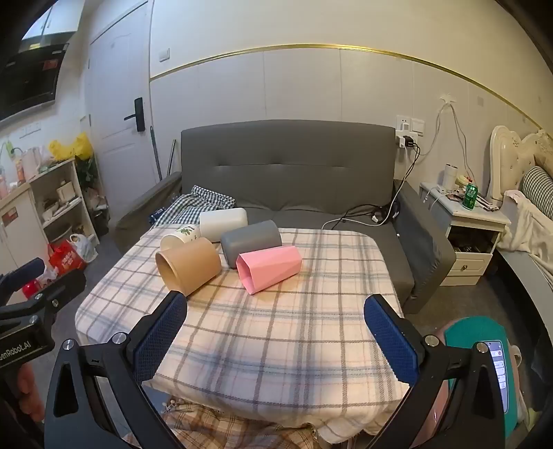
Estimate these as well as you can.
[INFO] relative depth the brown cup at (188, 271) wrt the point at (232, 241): -6.3 centimeters
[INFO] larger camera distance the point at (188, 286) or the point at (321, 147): the point at (321, 147)
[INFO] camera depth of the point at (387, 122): 90.4 centimeters
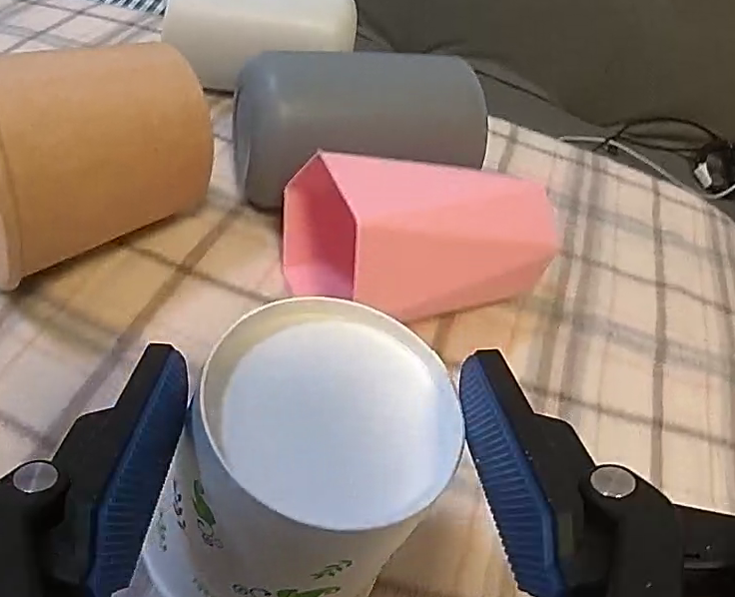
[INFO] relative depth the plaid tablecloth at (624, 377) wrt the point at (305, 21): -4.6 centimeters
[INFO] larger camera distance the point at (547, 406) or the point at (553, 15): the point at (553, 15)
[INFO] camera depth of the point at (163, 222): 25.8 centimeters
